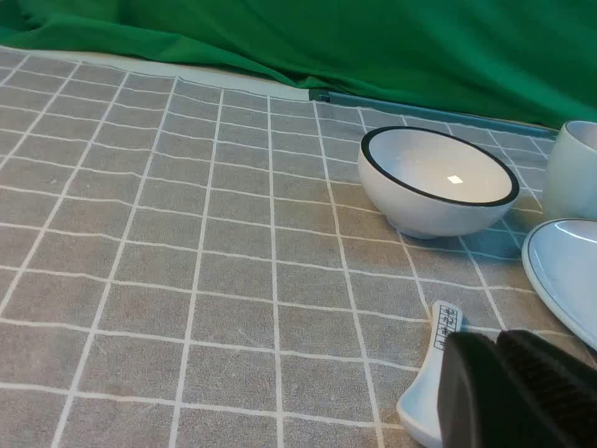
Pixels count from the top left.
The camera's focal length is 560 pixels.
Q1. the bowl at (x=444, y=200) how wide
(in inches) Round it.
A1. 4 in

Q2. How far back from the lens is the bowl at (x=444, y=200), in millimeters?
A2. 360 mm

